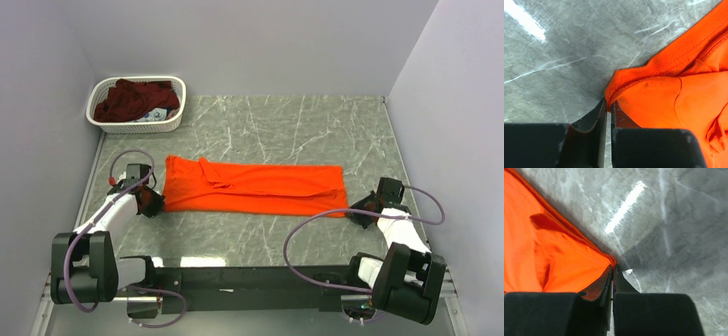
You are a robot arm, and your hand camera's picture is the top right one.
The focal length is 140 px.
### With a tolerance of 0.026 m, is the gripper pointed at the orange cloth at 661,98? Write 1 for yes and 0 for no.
0

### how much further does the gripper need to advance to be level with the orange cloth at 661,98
~7 mm

